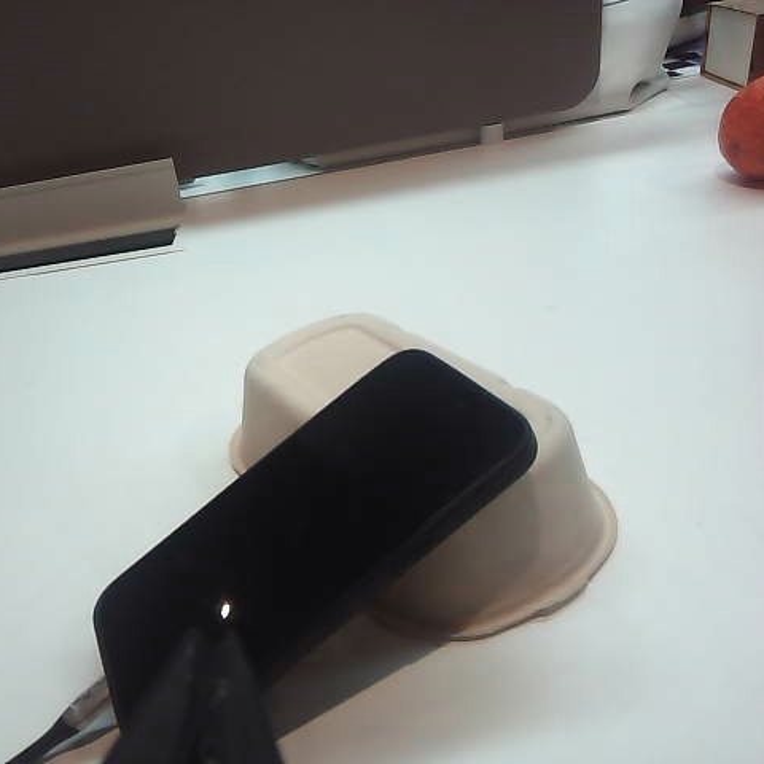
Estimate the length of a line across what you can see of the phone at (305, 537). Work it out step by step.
Physical span ≈ 16.3 cm
Edges: (112, 697), (485, 390)
Apparent span = √((485 − 112)² + (697 − 390)²) = 483 px
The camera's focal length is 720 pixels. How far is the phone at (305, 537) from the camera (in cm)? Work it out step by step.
Depth = focal length × physical span ÷ apparent span = 720 × 16.3 ÷ 483 = 24.3 cm
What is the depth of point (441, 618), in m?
0.263
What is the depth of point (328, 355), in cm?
34.5
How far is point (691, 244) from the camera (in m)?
0.487
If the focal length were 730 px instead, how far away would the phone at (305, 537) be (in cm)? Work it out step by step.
Depth = focal length × physical span ÷ apparent span = 730 × 16.3 ÷ 483 = 24.6 cm
